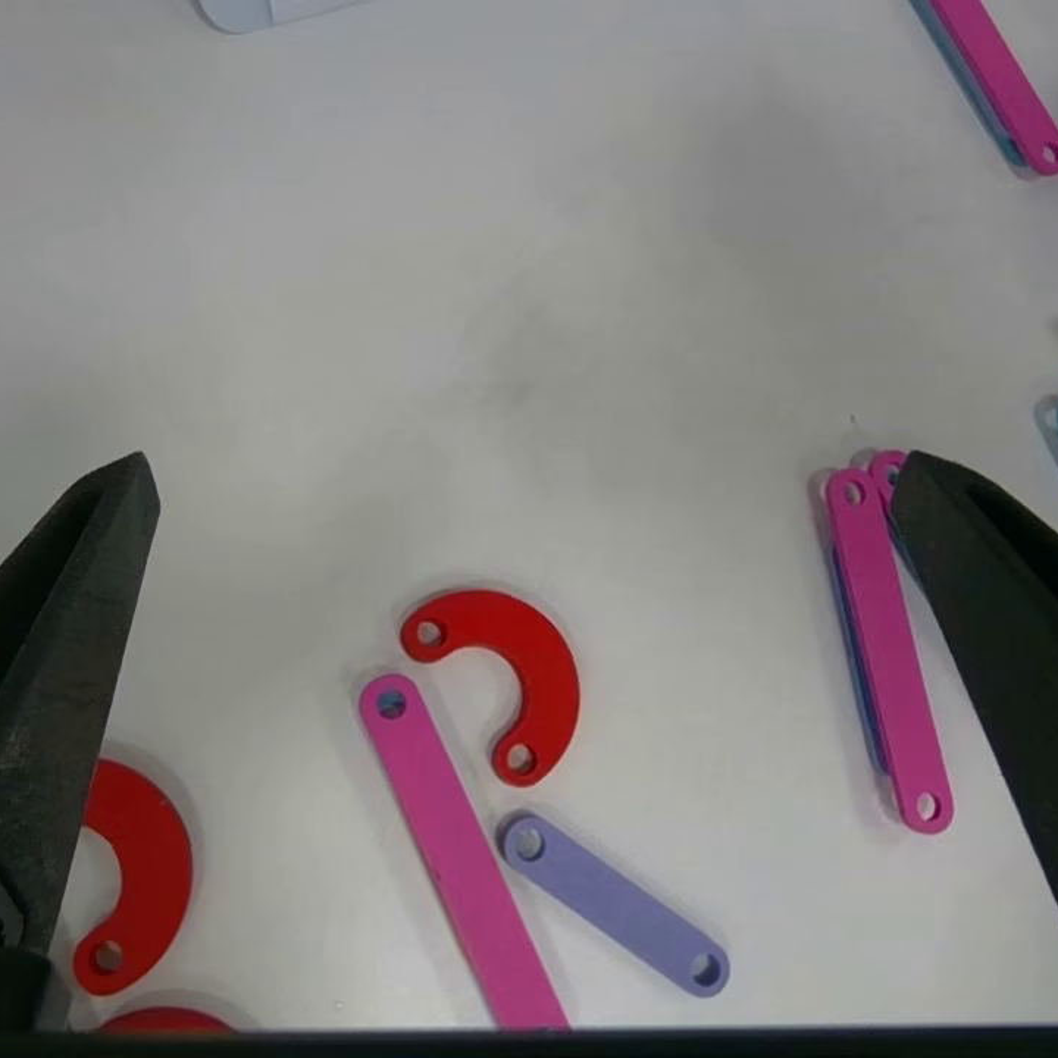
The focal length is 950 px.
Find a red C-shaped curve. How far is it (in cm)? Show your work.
Position in the image: (134, 817)
Endpoints: (127, 986), (144, 778)
Size in pixels = √((144 − 127)² + (986 − 778)²) = 209 px
Real size ≈ 5.9 cm
Depth = focal length × real size ÷ size in pixels = 950 × 5.9 ÷ 209 = 26.8 cm
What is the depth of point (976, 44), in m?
0.402
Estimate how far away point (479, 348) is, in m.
0.343
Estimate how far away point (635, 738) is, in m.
0.323
